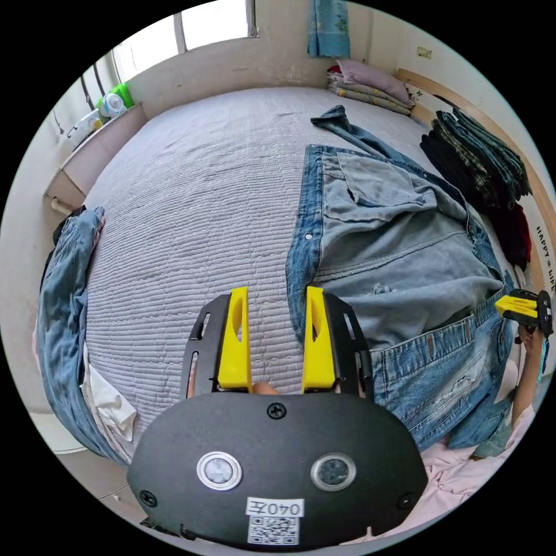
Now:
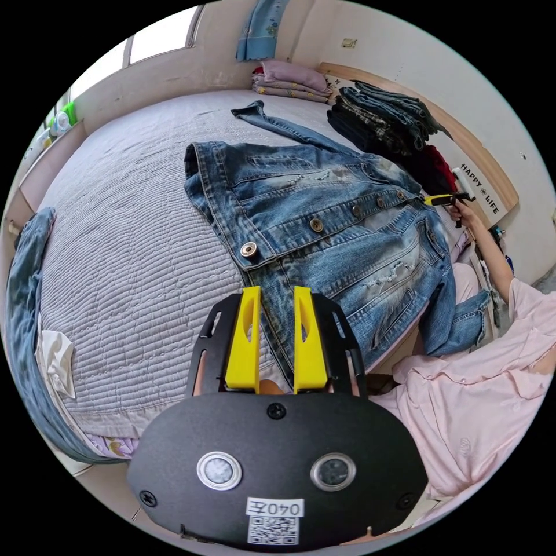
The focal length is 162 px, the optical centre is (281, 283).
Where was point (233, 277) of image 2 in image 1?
hidden
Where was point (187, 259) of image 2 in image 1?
[286, 382]
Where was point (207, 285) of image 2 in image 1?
hidden
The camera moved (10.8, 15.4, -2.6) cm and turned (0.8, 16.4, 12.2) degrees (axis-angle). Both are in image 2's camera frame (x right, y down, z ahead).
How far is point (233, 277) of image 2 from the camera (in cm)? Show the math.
Same point in image 1: hidden, so can't triangulate
Depth: about 20.1 cm
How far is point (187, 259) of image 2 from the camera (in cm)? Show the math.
Same point in image 1: (286, 382)
Lens distortion: too large to triangulate
Depth: about 19.6 cm
